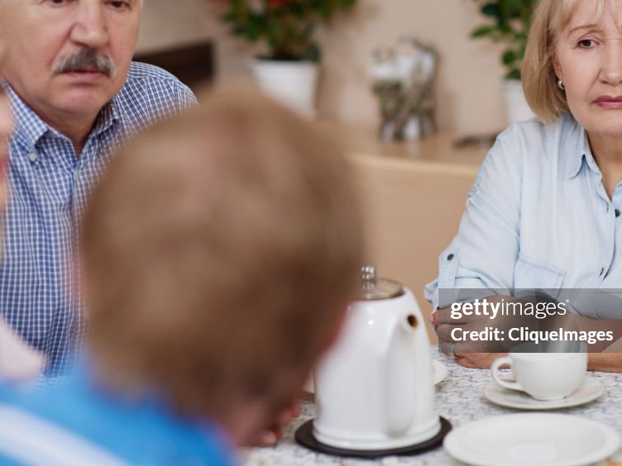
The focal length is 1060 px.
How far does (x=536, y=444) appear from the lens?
43.3 inches

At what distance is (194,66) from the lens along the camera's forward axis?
3.59 m

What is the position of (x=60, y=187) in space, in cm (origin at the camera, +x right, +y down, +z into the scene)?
(-38, -7, 161)

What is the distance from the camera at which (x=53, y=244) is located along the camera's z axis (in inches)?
61.7

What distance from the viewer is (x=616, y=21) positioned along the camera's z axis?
168 centimetres

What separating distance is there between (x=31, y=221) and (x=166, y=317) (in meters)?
1.00

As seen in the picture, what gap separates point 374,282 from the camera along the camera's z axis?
1.14 m

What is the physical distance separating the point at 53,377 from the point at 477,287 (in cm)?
68

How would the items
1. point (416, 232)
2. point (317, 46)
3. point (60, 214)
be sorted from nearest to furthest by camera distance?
point (60, 214) < point (416, 232) < point (317, 46)

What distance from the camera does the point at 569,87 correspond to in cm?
173

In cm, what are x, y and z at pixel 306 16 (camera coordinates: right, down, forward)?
(-1, -71, 346)

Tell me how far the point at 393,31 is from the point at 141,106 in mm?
1739

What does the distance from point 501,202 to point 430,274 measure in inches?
43.4

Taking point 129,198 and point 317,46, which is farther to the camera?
point 317,46

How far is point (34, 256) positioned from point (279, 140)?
0.98 metres

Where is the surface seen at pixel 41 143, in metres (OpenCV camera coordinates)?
(-0.41, -0.14, 1.63)

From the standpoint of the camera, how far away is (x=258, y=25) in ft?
11.3

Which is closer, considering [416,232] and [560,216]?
[560,216]

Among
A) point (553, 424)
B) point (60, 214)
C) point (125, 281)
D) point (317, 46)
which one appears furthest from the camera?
point (317, 46)

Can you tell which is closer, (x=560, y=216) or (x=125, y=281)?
(x=125, y=281)

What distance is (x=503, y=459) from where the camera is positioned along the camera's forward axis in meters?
1.06

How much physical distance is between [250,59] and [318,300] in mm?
3170

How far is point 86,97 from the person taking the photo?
1.63 m
